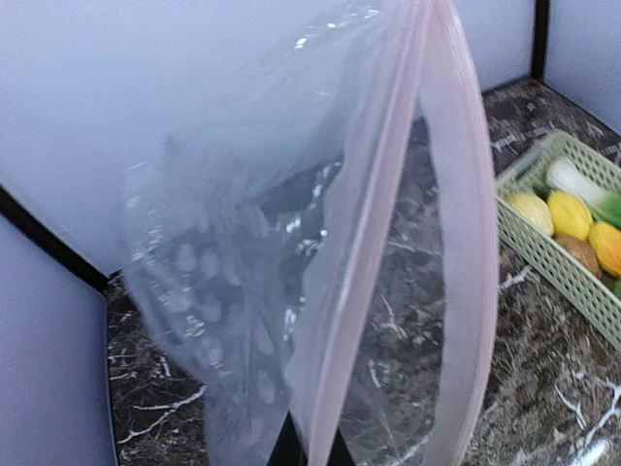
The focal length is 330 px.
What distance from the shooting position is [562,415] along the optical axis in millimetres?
267

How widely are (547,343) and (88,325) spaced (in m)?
0.791

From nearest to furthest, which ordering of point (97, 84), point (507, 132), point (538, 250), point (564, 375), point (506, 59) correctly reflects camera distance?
1. point (564, 375)
2. point (538, 250)
3. point (97, 84)
4. point (507, 132)
5. point (506, 59)

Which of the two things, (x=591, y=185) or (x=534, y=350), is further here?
(x=591, y=185)

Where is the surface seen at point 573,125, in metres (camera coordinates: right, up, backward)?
(0.559, 0.223, -0.501)

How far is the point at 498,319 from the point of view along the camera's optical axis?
1.206 feet

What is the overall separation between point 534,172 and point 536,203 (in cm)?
8.9

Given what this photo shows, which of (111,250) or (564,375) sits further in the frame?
(111,250)

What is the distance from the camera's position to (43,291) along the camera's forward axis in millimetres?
487

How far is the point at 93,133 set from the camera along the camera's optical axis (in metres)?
0.456

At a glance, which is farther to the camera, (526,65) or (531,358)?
(526,65)

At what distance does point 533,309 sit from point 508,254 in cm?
8.9

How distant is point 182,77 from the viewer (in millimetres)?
456

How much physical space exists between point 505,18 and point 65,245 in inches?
42.00

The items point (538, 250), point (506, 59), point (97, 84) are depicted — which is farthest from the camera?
point (506, 59)

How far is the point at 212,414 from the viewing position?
15.95 inches

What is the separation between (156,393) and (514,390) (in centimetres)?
50.4

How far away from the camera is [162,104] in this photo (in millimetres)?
474

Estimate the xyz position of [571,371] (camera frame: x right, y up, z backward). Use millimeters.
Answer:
(332, -168, -291)

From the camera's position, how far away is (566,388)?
28.3 cm

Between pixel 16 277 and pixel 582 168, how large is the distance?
969 mm

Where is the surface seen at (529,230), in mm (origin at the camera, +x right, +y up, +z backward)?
(285, 5, -352)

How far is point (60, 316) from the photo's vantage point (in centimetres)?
50.5
